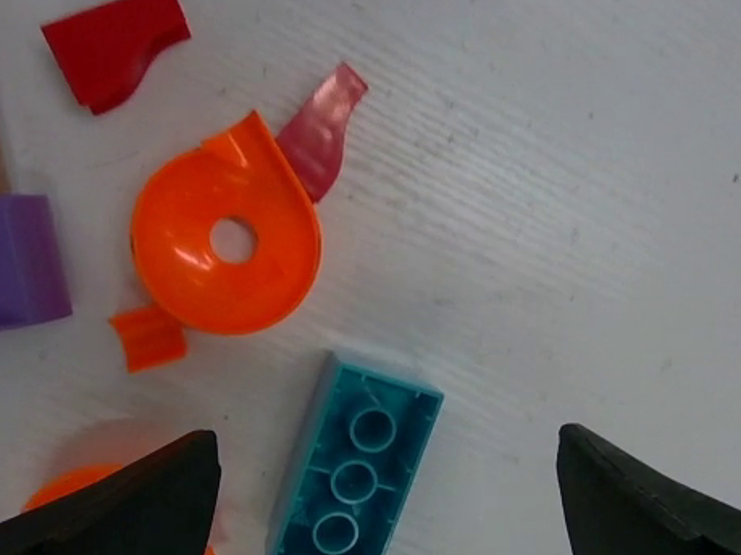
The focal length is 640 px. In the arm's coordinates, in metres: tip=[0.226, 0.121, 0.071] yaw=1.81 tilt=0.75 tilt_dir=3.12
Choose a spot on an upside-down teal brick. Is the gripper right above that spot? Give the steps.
Upside-down teal brick: pixel (354, 473)
Spot straight below the gripper: (366, 411)
Error right in the image: about -0.003 m
Error up in the image: about -0.021 m
Image right, in the arm's axes = (cos(yaw), sin(yaw)) = (cos(1.81), sin(1.81)) = (-0.237, 0.972)
Image up, in the arm's axes = (-sin(yaw), cos(yaw)) = (-0.972, -0.237)
Move = error right * image right + error up * image up = -0.003 * (-0.237, 0.972) + (-0.021) * (-0.972, -0.237) = (0.021, 0.002) m
Goal = tip + move = (0.226, 0.121) + (0.021, 0.002) = (0.247, 0.123) m
Distance to move = sqrt(0.021^2 + 0.002^2) = 0.021 m
Lined up (within 0.02 m)? 0.021 >= 0.02, so no
